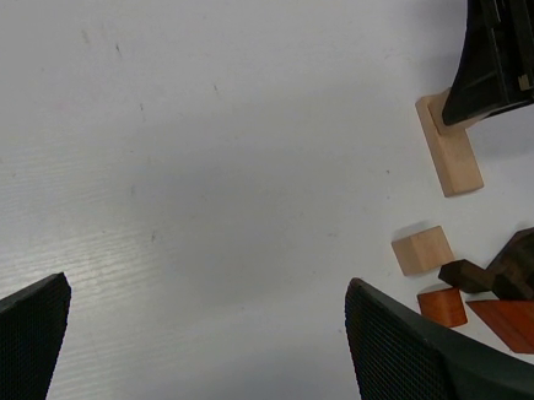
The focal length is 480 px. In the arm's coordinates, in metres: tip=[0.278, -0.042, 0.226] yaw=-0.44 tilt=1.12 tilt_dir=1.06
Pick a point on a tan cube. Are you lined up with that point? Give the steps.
Tan cube: pixel (422, 252)
Going straight down, the gripper lands at: (176, 317)
Error right in the picture ~ 0.186 m
Error up in the picture ~ 0.051 m
Picture right, in the arm's axes = (cos(yaw), sin(yaw)) = (cos(-0.44), sin(-0.44)) = (0.905, -0.426)
Picture up, in the arm's axes = (-sin(yaw), cos(yaw)) = (0.426, 0.905)
Move = error right * picture right + error up * picture up = 0.186 * (0.905, -0.426) + 0.051 * (0.426, 0.905) = (0.190, -0.033) m
Target = tip + move = (0.278, -0.042) + (0.190, -0.033) = (0.468, -0.075) m
Length of the move = sqrt(0.190**2 + (-0.033)**2) = 0.193 m
Lined up (within 0.02 m)? 0.193 >= 0.02, so no
